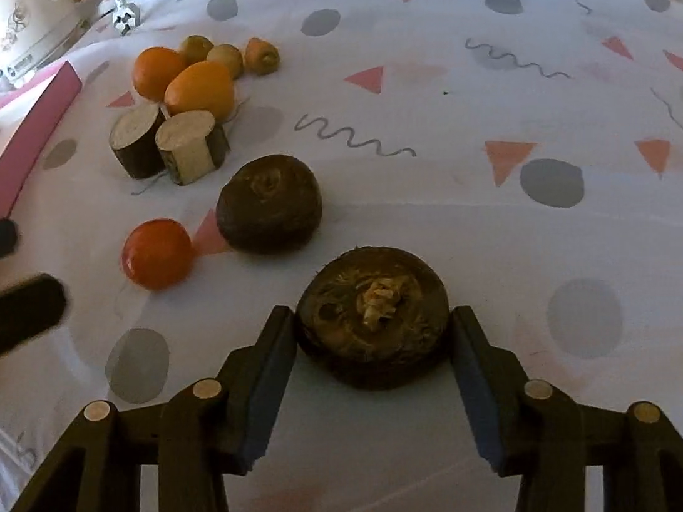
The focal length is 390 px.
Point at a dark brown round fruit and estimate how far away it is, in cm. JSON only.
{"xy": [374, 313], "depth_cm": 10.2}
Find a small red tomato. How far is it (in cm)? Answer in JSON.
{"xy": [158, 254], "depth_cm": 13.1}
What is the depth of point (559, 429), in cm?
6.1
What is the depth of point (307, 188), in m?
0.142
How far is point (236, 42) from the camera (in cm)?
26.2
